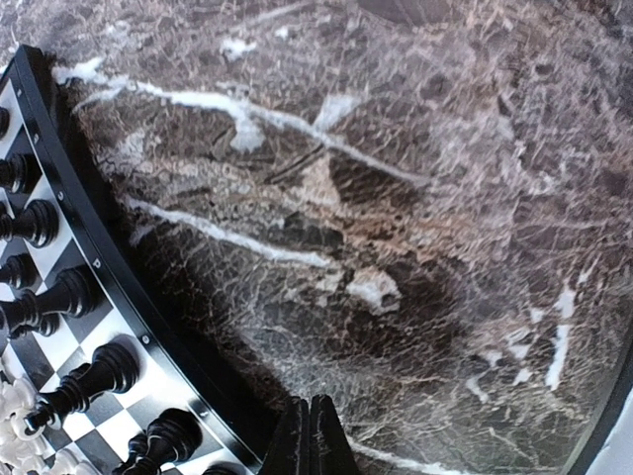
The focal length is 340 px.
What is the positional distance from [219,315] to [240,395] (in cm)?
3.1

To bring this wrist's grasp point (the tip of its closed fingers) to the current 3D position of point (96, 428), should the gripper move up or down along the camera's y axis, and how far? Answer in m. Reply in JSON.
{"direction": "down", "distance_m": 0.036}

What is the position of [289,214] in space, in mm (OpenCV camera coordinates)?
(-6, -7, 105)

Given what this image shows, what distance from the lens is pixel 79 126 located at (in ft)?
0.39

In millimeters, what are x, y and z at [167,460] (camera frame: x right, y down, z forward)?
(-49, 78, 94)

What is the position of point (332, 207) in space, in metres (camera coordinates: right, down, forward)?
(0.008, -0.009, 0.102)

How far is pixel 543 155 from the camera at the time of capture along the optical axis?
8.6cm

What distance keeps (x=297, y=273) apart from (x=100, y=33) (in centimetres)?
13.6

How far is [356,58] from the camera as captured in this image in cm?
9.5

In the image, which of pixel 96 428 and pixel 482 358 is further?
pixel 96 428

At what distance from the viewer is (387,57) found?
3.66 inches

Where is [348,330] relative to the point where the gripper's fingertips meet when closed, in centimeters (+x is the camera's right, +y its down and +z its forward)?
(1.3, -2.3, 1.2)

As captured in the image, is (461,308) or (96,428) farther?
(96,428)

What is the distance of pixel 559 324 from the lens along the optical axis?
91mm

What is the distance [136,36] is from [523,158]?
0.489 feet

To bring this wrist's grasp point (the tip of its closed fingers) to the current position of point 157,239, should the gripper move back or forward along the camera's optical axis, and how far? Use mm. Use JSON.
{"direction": "forward", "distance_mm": 23}

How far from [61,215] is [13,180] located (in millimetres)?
34

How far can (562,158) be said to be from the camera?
3.34 inches

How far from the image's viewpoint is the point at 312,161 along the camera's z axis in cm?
10.2

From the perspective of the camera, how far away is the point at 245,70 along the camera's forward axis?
102mm

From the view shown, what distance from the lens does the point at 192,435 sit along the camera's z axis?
4.01 inches

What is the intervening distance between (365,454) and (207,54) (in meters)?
0.16

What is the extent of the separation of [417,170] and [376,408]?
8.1cm

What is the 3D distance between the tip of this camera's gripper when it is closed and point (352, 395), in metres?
0.02
